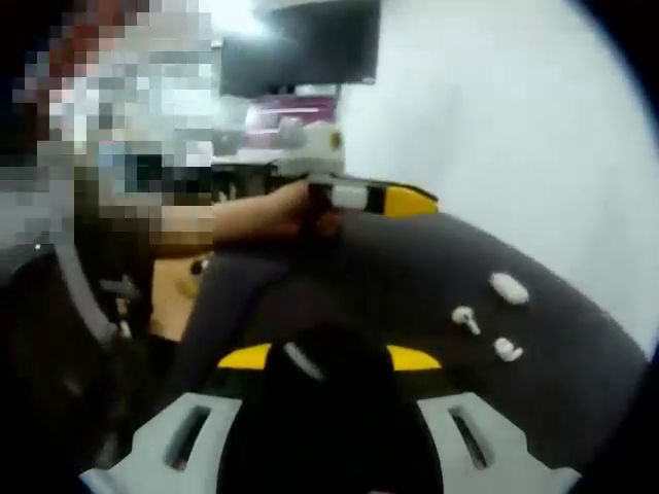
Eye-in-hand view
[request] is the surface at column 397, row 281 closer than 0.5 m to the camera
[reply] Yes
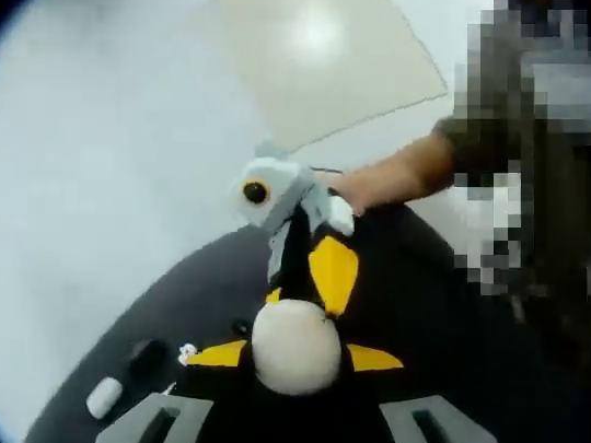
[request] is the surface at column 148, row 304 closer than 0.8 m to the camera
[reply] Yes
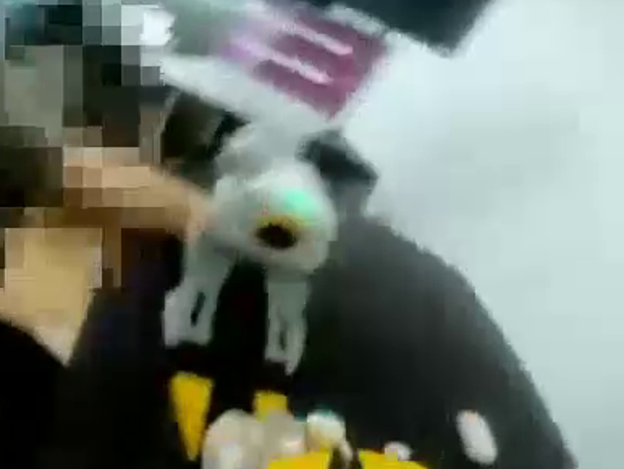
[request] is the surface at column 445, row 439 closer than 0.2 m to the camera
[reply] No
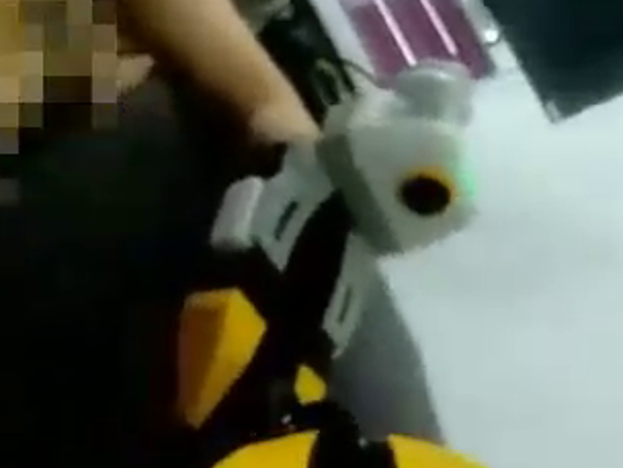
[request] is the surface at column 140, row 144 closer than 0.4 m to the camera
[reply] Yes
